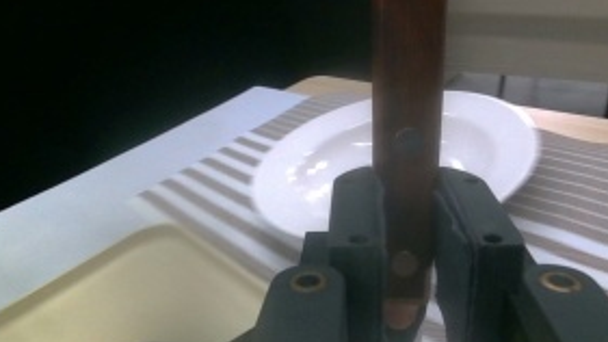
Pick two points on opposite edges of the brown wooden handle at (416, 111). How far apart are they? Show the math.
True size ≈ 1.1 cm
Opposite edges: (375, 111), (440, 111)
Size in pixels = 440 - 375 = 65 px
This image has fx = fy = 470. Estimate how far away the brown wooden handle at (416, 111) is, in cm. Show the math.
Distance from the camera = focal length * true size / size in pixels = 470 * 1.1 / 65 = 8.0 cm
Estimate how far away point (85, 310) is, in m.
0.316
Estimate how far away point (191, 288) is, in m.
0.312
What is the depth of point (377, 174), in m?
0.086
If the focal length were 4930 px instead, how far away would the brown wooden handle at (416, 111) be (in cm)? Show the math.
Distance from the camera = focal length * true size / size in pixels = 4930 * 1.1 / 65 = 83.4 cm
